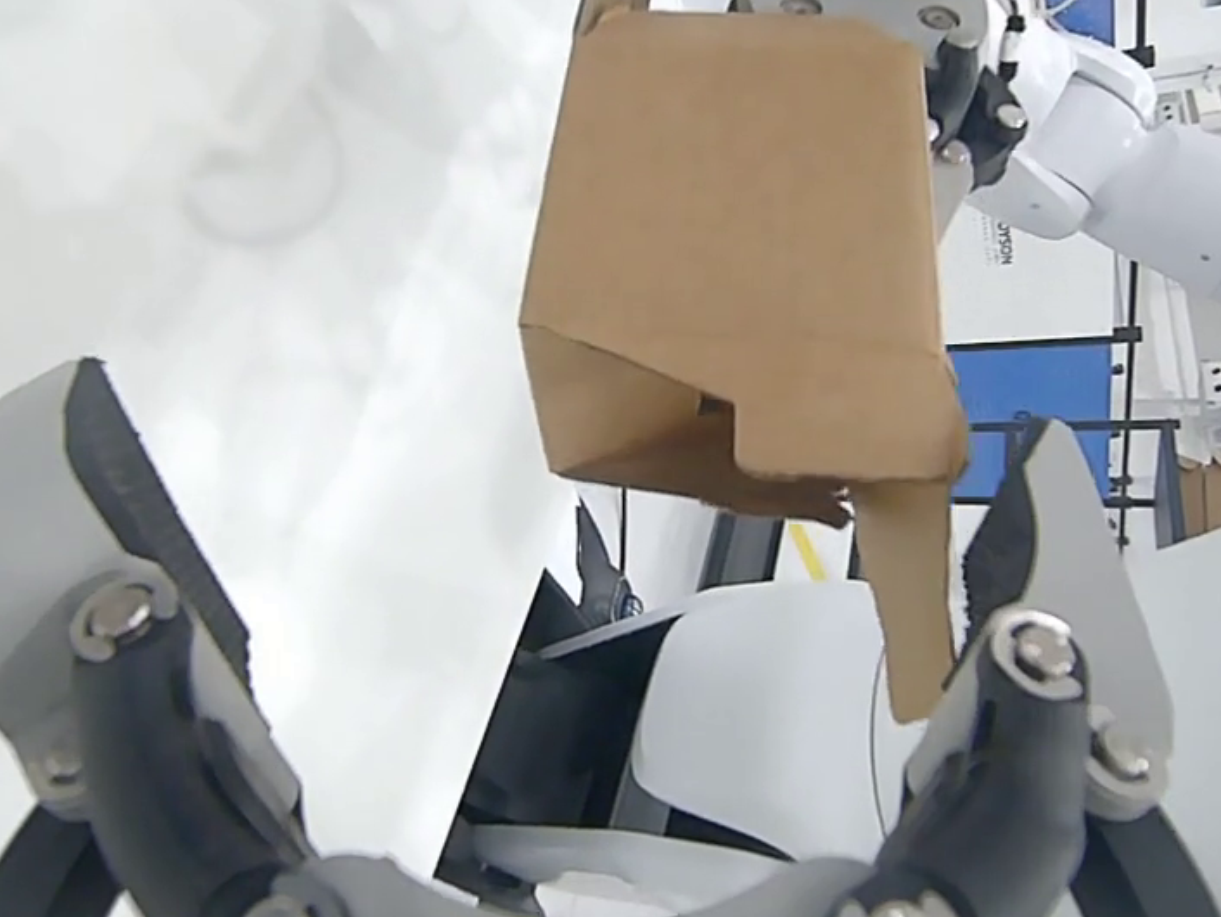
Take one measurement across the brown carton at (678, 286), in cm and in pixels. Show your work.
Real span ≈ 7.8 cm
Endpoints: (524, 307), (934, 254)
Span in pixels = √((934 - 524)² + (307 - 254)²) = 413 px
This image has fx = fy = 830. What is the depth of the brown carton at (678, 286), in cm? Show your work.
Depth = focal length × real span / span in pixels = 830 × 7.8 / 413 = 15.7 cm
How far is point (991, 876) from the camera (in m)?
0.065
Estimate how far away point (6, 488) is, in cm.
8.6
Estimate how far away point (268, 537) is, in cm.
30.4
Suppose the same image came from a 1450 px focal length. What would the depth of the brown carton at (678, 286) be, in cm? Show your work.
Depth = focal length × real span / span in pixels = 1450 × 7.8 / 413 = 27.4 cm
